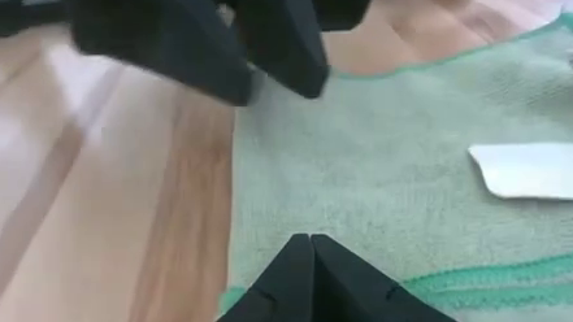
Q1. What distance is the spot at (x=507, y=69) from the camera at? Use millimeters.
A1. I'd estimate 205 mm.

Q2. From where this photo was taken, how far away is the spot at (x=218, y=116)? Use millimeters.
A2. Estimated at 208 mm.

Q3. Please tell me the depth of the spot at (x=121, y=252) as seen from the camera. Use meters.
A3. It's roughly 0.138 m from the lens.

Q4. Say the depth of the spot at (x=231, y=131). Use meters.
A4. Its depth is about 0.196 m.

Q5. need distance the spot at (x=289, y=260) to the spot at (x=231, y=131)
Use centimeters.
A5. Just about 11.8 cm.

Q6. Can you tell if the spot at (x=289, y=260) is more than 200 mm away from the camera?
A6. no

